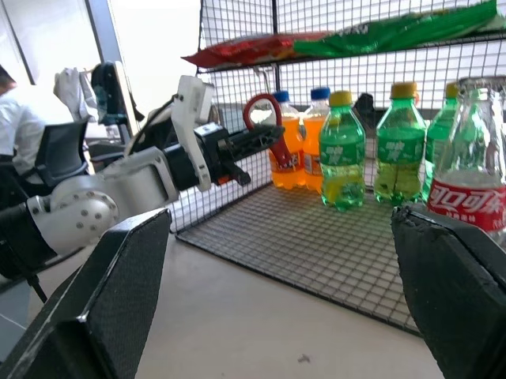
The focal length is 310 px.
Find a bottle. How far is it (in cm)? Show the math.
Location: (343, 134)
Opposite edges: (342, 91), (342, 210)
Size in the image = 210 - 91 = 119 px
True size ~ 15.9 cm
Depth = focal length * true size / size in the image = 310 * 15.9 / 119 = 41.4 cm
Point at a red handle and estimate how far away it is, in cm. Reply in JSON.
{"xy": [283, 159], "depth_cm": 50.1}
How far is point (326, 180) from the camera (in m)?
0.43
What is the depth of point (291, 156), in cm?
50.6
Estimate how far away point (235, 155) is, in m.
0.35
